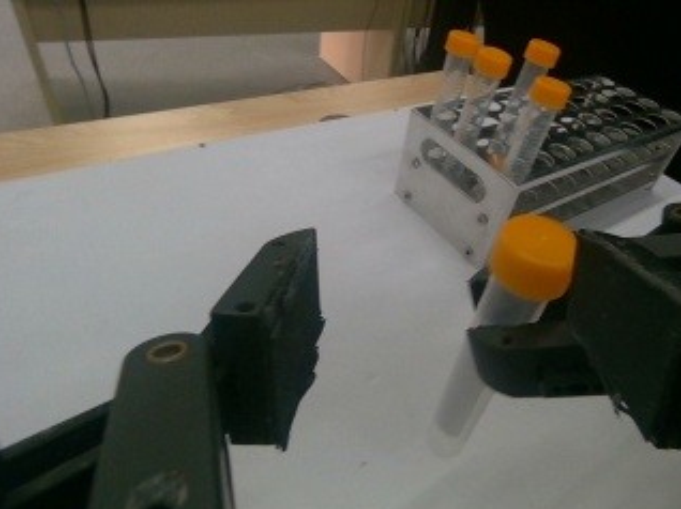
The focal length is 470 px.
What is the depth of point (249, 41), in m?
2.33
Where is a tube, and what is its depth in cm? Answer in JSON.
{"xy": [512, 300], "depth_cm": 12.4}
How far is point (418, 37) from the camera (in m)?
1.75
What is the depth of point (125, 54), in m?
2.00
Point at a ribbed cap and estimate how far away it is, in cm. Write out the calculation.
Pixel: (532, 257)
Opposite edges: (520, 296), (546, 219)
Span in pixels = sqrt((546 - 520)^2 + (296 - 219)^2) = 81 px
Actual span ≈ 2.1 cm
Depth = focal length * actual span / span in pixels = 470 * 2.1 / 81 = 12.2 cm
